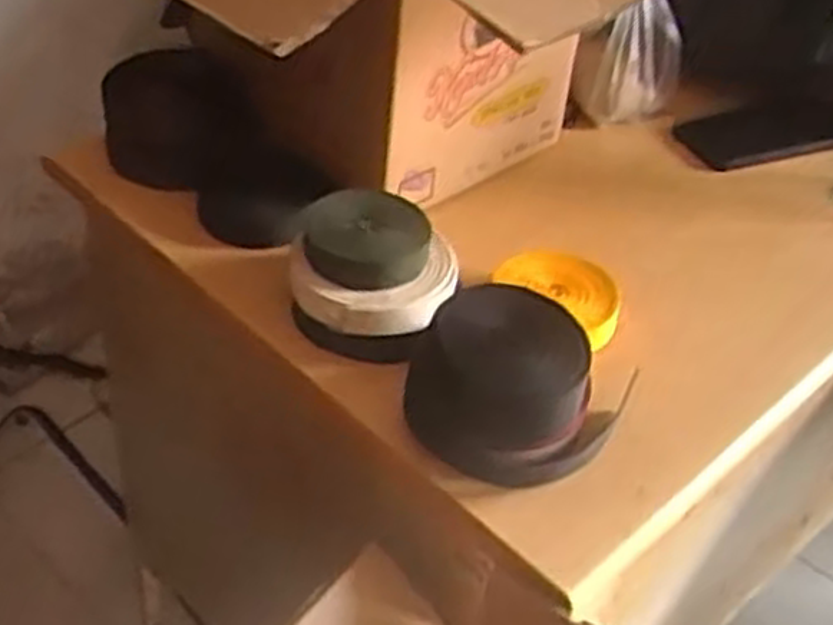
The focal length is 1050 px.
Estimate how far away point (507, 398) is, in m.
0.631
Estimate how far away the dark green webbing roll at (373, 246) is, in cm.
76.2
